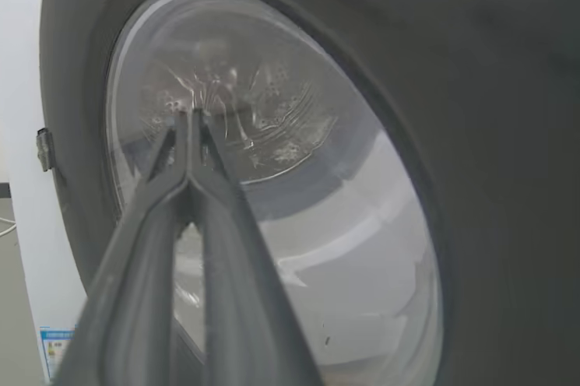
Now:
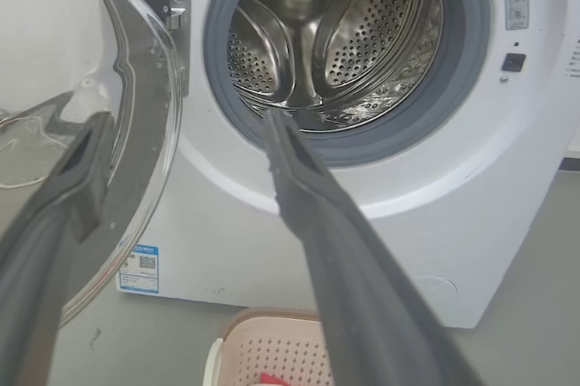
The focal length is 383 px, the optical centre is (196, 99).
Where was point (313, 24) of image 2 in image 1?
[234, 70]
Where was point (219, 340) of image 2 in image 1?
out of view
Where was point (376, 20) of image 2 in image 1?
[293, 61]
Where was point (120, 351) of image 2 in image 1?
out of view
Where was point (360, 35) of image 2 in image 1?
[279, 77]
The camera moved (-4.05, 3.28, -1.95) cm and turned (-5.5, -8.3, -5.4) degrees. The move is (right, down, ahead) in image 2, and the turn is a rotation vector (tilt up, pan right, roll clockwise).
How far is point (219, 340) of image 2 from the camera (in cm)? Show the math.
In image 1: out of view, so can't triangulate
Estimated depth ≈ 46.7 cm
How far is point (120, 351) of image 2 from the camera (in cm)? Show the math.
In image 1: out of view, so can't triangulate
Estimated depth ≈ 61.0 cm
